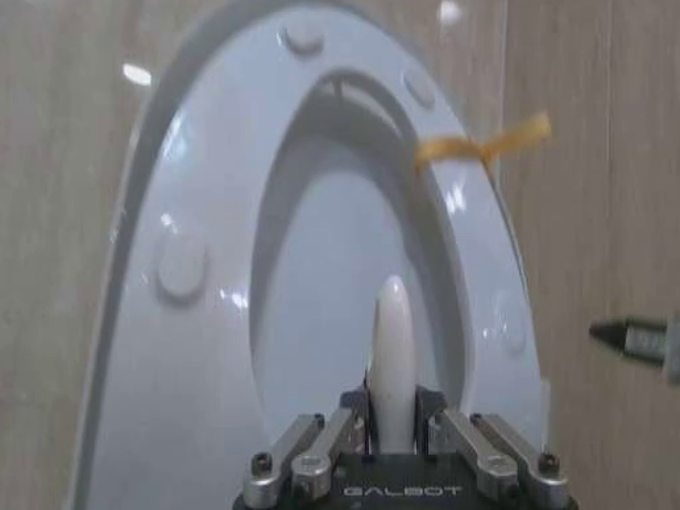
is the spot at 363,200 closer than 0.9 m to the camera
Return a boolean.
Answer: True
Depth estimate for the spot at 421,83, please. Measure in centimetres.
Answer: Roughly 45.7 cm.
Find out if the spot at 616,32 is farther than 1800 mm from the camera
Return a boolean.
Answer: False
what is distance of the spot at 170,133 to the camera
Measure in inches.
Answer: Roughly 12.9 in.
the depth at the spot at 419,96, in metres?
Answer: Roughly 0.450 m.
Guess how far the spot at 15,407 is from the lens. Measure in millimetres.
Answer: Roughly 518 mm.
